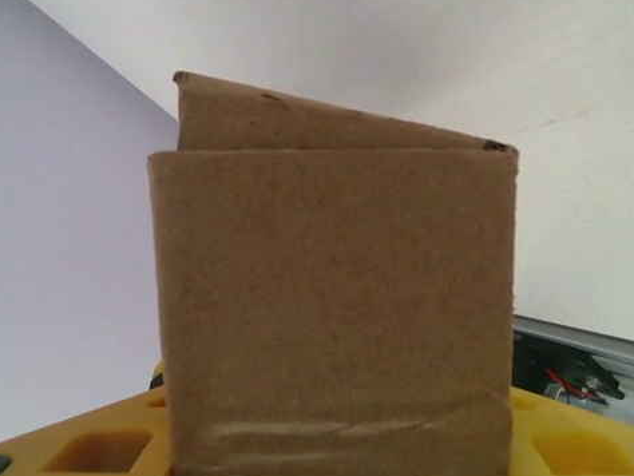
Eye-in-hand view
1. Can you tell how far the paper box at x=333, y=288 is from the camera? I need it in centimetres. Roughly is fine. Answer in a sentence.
The depth of the paper box at x=333, y=288 is 6 cm.
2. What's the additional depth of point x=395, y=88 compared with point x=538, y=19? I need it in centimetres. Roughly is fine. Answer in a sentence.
Relative to the camera, point x=395, y=88 is deeper than point x=538, y=19 by 10 cm.
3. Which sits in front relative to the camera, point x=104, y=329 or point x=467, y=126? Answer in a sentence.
In the depth comparison of point x=104, y=329 and point x=467, y=126, the closer one is point x=467, y=126.
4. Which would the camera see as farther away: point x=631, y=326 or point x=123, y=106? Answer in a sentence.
Looking at point x=631, y=326 and point x=123, y=106, the one further back is point x=123, y=106.
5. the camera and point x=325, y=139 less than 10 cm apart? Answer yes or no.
Yes.
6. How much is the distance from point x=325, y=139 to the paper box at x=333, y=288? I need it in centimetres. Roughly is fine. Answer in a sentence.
The distance separating point x=325, y=139 and the paper box at x=333, y=288 is roughly 2 cm.
